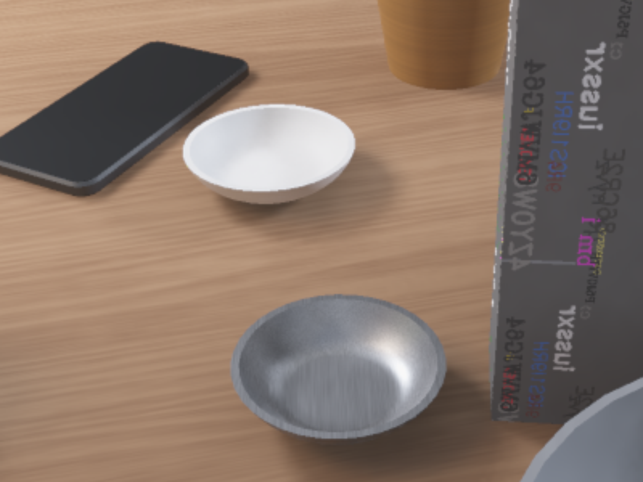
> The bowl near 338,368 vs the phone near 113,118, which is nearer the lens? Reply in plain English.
Of the bowl near 338,368 and the phone near 113,118, nearest the camera position is the bowl.
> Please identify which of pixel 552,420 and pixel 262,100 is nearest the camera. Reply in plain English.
Weighing pixel 552,420 against pixel 262,100 for camera distance, the nearer is pixel 552,420.
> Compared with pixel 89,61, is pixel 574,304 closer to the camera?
yes
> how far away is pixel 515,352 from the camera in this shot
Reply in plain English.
The image puts pixel 515,352 at a depth of 14.7 in.
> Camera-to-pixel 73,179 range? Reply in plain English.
Looking through the camera, pixel 73,179 is about 20.5 in away.
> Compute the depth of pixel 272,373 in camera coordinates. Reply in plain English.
In camera coordinates, pixel 272,373 has a depth of 16.0 in.
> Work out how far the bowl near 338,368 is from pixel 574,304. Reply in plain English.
The actual distance between the bowl near 338,368 and pixel 574,304 is close to 3.8 in.
